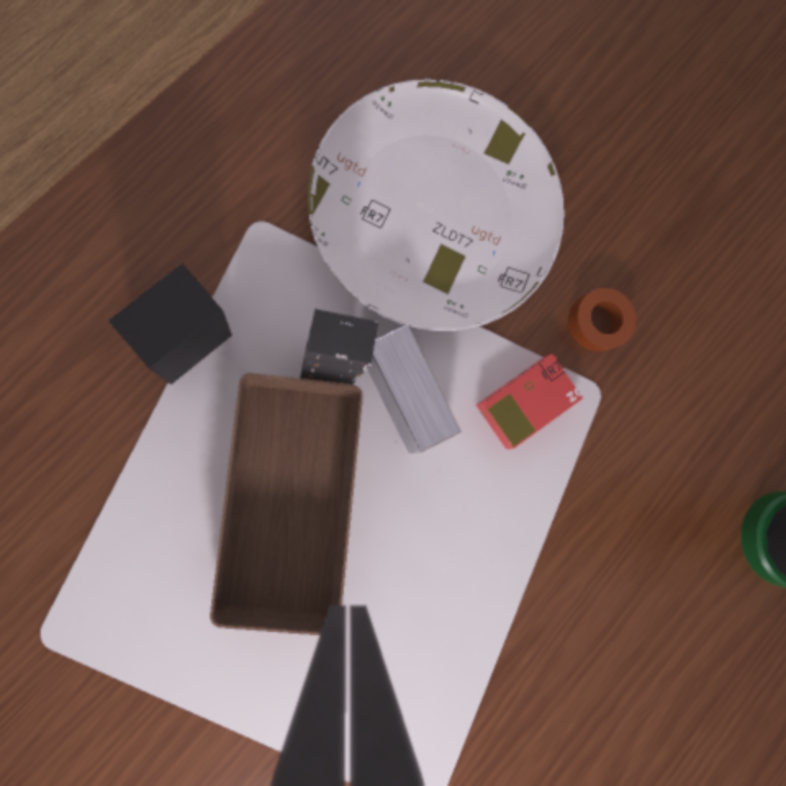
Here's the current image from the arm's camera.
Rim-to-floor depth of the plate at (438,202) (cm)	2.4 cm
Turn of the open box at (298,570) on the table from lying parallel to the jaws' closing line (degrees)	84°
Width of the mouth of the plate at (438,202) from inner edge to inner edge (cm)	23.5 cm
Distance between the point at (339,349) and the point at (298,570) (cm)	21.7 cm
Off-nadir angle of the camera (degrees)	13°
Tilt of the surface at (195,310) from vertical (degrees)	90°
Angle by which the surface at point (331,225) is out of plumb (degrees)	68°
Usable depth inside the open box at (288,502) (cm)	6.4 cm
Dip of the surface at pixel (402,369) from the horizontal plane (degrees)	0°
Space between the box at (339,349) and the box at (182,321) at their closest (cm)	6.6 cm
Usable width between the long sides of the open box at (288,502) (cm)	9.4 cm
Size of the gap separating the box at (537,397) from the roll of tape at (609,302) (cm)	3.8 cm
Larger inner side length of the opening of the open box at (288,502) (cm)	18.9 cm
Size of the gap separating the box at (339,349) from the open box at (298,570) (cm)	0.6 cm
